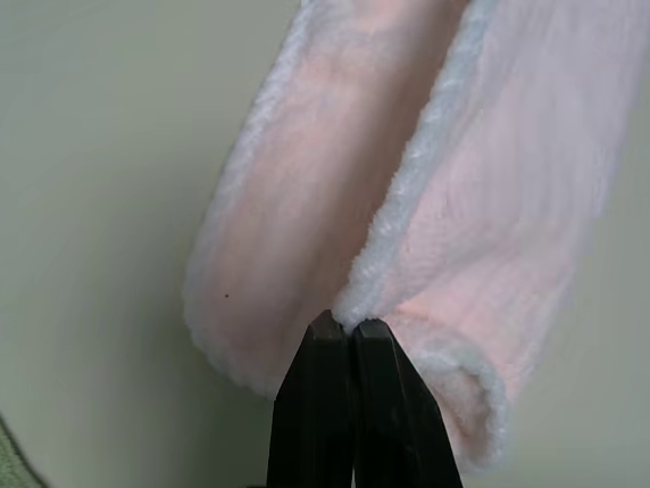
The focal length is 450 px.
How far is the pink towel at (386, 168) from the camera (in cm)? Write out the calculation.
True size ≈ 13.7 cm
Endpoints: (250, 115), (581, 245)
Size in the image = √((581 - 250)² + (245 - 115)²) = 356 px
Distance from the camera = focal length · true size / size in the image = 450 · 13.7 / 356 = 17.3 cm
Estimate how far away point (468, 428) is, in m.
0.144
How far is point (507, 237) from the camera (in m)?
0.156
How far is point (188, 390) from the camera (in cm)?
17.5
